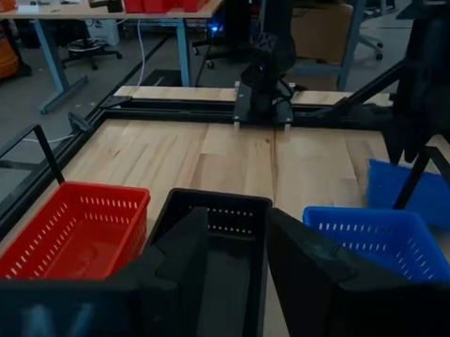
What is the projected distance from the fingertips to the black basket at pixel 220,225 along the approach direction?
Answer: 22.3 centimeters.
What planar nudge makes the fingers point straight at the black basket at pixel 220,225?
Answer: Left 0.2 centimeters and down 12.8 centimeters.
